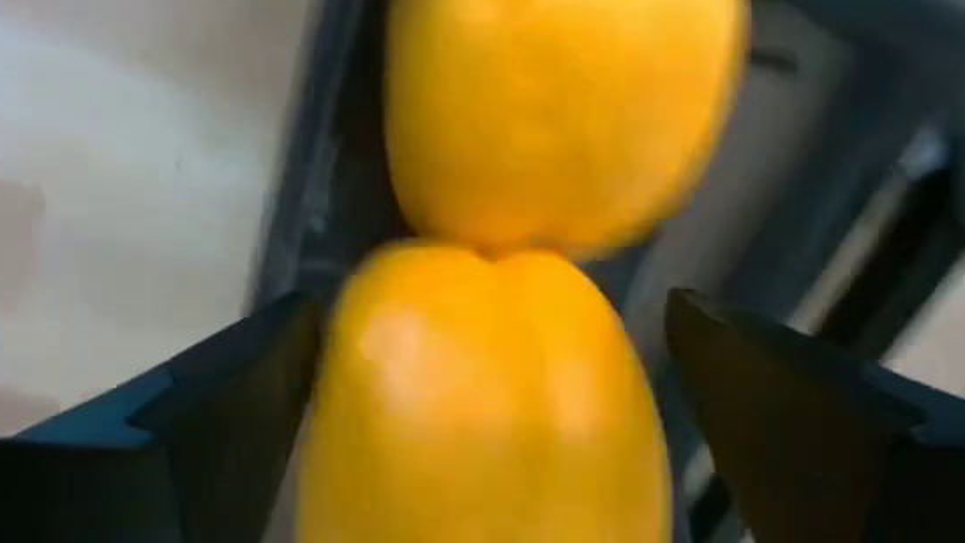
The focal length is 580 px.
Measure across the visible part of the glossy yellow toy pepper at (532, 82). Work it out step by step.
True span ≈ 6.9 cm
Endpoints: (387, 82), (736, 82)
Apparent span = 736 - 387 = 349 px
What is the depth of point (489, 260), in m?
0.115
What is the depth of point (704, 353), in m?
0.093
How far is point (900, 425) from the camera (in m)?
0.060
